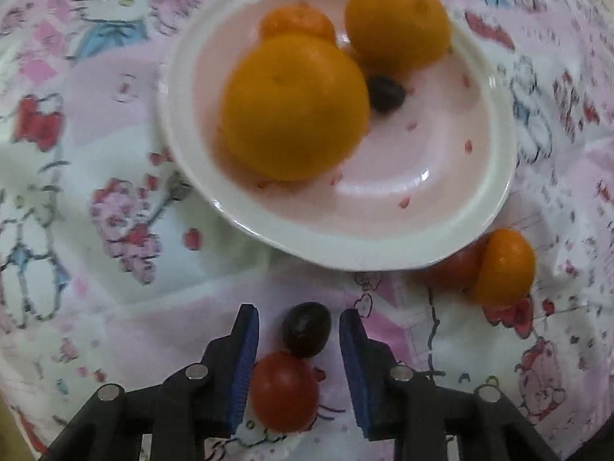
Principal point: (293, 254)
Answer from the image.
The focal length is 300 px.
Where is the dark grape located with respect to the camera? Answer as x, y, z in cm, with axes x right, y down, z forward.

[0.4, 3.8, 12.4]

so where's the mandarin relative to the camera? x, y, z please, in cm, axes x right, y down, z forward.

[9.9, 1.3, 12.0]

